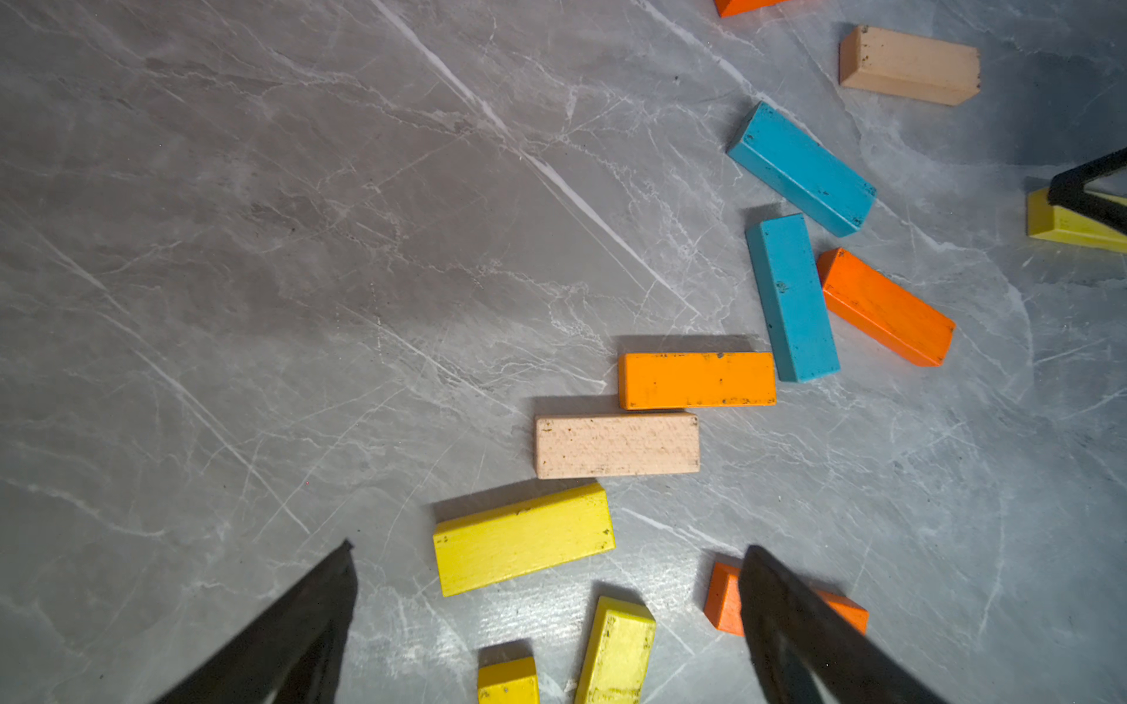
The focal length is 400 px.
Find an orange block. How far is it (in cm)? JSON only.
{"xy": [866, 299], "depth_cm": 23.4}
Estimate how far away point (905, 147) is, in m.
0.261
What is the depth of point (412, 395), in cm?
20.7
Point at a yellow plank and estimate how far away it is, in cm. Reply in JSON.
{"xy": [510, 673], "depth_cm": 19.7}
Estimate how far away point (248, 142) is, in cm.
20.4
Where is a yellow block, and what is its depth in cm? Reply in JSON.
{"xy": [491, 546], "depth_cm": 19.3}
